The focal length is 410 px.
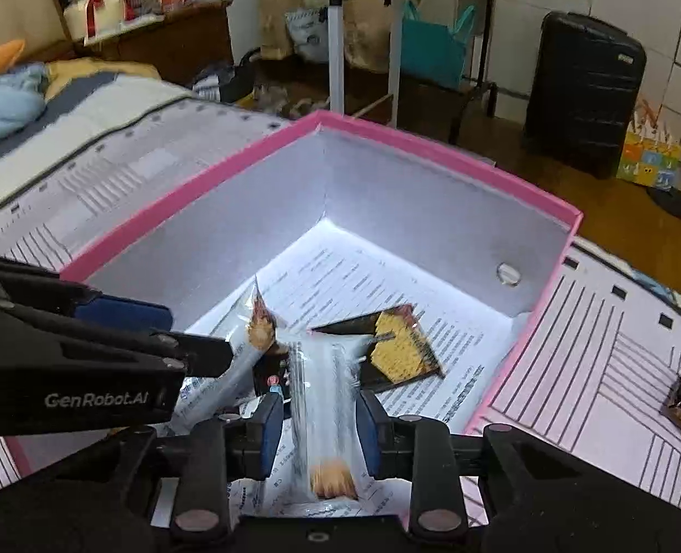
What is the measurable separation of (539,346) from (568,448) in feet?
0.27

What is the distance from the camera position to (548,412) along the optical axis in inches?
9.45

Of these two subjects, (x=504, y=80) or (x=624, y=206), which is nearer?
(x=624, y=206)

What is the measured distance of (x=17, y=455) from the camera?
118 mm

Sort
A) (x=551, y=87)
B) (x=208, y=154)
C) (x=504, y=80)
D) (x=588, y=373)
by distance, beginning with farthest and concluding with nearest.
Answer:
(x=504, y=80), (x=551, y=87), (x=208, y=154), (x=588, y=373)

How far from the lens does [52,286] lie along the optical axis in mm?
146

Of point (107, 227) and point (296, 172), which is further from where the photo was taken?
point (107, 227)

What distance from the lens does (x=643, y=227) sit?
3.548ft

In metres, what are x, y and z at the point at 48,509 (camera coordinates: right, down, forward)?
(-0.047, 0.037, 0.046)

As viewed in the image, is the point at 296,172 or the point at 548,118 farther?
the point at 548,118

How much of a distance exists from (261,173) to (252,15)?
168.8 centimetres

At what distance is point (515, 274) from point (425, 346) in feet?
0.27

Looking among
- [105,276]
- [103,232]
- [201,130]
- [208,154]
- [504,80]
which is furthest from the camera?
[504,80]

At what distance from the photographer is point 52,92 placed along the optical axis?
73.6 cm

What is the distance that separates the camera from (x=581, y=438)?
0.733 ft

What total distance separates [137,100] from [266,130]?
1.130ft

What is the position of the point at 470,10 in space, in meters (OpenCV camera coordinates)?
(0.462, -0.931, 1.165)

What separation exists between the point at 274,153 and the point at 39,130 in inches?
26.92

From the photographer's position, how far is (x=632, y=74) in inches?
37.17

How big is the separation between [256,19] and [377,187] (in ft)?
5.58

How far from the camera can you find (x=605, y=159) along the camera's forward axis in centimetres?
120.5

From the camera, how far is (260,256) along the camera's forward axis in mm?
327

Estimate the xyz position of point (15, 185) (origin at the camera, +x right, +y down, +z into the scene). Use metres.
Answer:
(-0.506, -0.158, 0.490)
